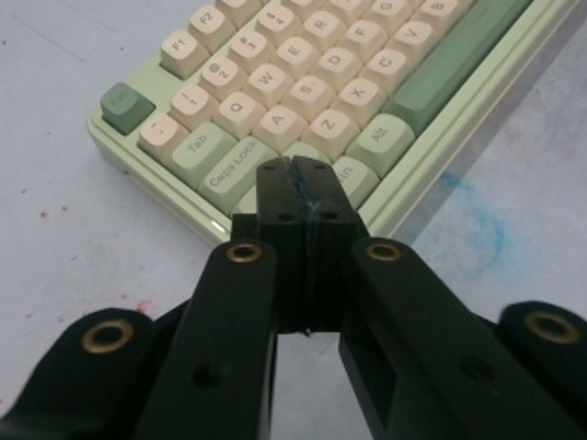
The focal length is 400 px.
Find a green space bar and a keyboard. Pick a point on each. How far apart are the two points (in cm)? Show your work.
Green space bar: at (415, 104), depth: about 15.4 cm
Keyboard: at (357, 82), depth: about 16.3 cm
Gap in the image plane: about 2.3 cm
Depth gap = 16.3 - 15.4 = 0.9 cm
Total distance = sqrt(gap in the image plane^2 + depth gap^2) = sqrt(2.3^2 + 0.9^2) = 2.5 cm
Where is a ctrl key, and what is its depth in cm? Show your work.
Position in the image: (125, 104)
Edges: (108, 122), (137, 94)
Size in pixels = sqrt((137 - 108)^2 + (122 - 94)^2) = 40 px
True size: about 1.9 cm
Depth = focal length * true size / size in pixels = 400 * 1.9 / 40 = 19.0 cm
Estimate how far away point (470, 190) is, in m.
0.164
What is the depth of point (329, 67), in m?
0.169
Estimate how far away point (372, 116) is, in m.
0.160
